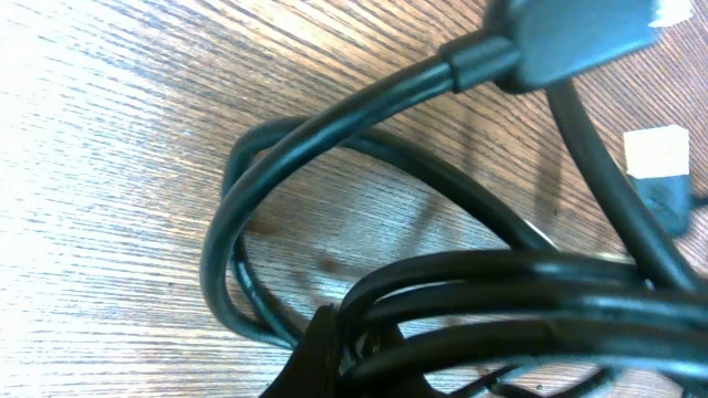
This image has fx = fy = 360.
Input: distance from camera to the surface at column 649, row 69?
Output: The surface at column 649, row 69 sits about 15.9cm away.
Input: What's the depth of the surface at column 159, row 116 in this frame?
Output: That's 8.6cm.
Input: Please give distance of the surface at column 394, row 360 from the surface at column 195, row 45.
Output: Roughly 8.2cm.
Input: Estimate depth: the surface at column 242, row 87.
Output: Its depth is about 9.2cm.
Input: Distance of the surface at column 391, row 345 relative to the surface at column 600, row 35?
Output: I get 7.1cm.
